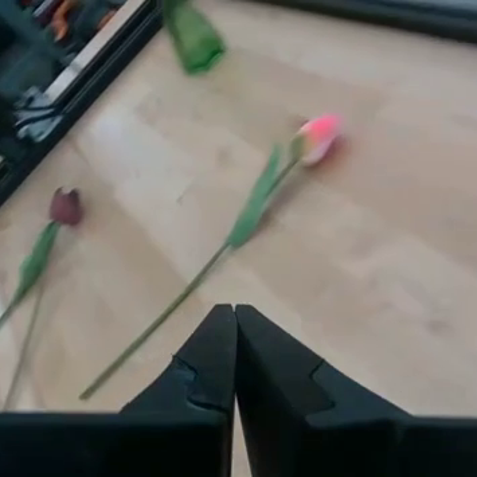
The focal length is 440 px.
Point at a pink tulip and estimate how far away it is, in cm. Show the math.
Location: (320, 132)
Edge pixels: (301, 157), (334, 114)
Span in the image = √((334 - 301)² + (157 - 114)²) = 54 px
Actual span ≈ 4.3 cm
Distance from the camera = focal length × actual span / span in the image = 440 × 4.3 / 54 = 35.0 cm
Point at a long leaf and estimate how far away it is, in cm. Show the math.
Location: (245, 226)
Edge pixels: (234, 248), (280, 158)
Span in the image = √((280 - 234)² + (248 - 158)²) = 101 px
Actual span ≈ 9.6 cm
Distance from the camera = focal length × actual span / span in the image = 440 × 9.6 / 101 = 41.8 cm
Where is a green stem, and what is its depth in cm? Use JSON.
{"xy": [135, 344], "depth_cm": 39.5}
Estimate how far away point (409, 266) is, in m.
0.294
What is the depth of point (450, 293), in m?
0.272
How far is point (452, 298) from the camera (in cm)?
27.0
